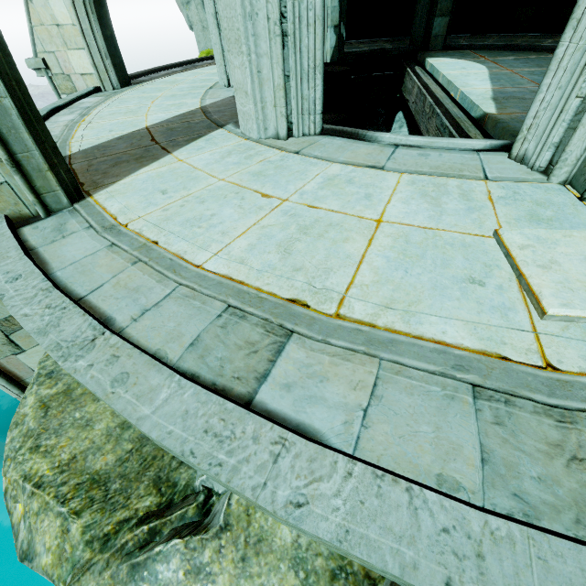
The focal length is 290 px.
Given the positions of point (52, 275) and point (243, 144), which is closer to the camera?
point (52, 275)

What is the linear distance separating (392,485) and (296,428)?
413 millimetres

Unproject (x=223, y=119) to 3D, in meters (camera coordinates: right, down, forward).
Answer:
(-1.09, -2.72, 4.60)

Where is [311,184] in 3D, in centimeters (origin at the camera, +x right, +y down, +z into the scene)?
(18, -105, 283)

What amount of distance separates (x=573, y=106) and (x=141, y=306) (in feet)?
12.0

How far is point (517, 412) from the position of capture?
1230 mm

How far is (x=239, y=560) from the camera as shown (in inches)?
56.0

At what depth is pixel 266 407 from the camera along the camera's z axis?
1.30m

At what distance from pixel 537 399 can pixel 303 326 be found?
3.59 feet

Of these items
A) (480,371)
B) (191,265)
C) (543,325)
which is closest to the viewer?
(480,371)

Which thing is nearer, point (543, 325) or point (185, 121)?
point (543, 325)

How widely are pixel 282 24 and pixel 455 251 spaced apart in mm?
2969

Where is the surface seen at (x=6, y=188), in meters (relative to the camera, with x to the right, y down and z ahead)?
(-2.42, -0.89, 2.48)

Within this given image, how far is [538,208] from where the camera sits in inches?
91.3

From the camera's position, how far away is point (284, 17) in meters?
3.02

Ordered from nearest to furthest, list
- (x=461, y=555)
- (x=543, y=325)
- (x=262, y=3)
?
(x=461, y=555) < (x=543, y=325) < (x=262, y=3)

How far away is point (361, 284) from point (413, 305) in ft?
1.07

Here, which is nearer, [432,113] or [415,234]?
[415,234]

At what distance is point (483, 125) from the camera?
14.3ft

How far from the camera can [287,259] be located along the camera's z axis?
2.04 metres

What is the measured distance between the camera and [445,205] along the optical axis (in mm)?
2426

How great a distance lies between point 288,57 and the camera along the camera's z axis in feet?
10.7

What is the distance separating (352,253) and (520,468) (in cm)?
140
